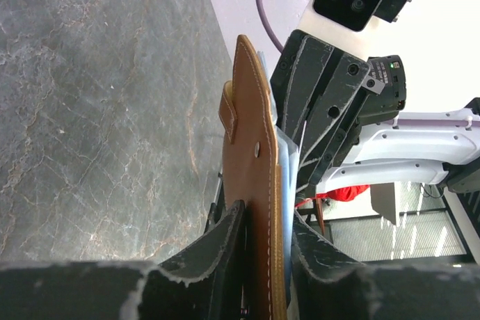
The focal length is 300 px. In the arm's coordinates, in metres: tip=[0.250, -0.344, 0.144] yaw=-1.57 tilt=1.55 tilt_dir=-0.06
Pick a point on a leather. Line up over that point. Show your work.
Leather: at (259, 189)
Where the gripper would land: (46, 238)
Error right in the picture ≈ -0.033 m (measured parallel to the ground, though from here the point appears right of the landing spot)
Error up in the picture ≈ -0.012 m (measured parallel to the ground, though from here the point appears above the landing spot)
Picture right, in the arm's axes = (cos(yaw), sin(yaw)) = (cos(-1.57), sin(-1.57)) = (0.001, -1.000)
Picture up, in the arm's axes = (-sin(yaw), cos(yaw)) = (1.000, 0.001)
Move = error right * picture right + error up * picture up = -0.033 * (0.001, -1.000) + (-0.012) * (1.000, 0.001) = (-0.012, 0.033) m
Target = tip + move = (0.250, -0.344) + (-0.012, 0.033) = (0.238, -0.311) m
Distance to move = sqrt((-0.012)^2 + 0.033^2) = 0.035 m
Lined up to begin with (within 0.02 m)? 0.035 >= 0.02, so no
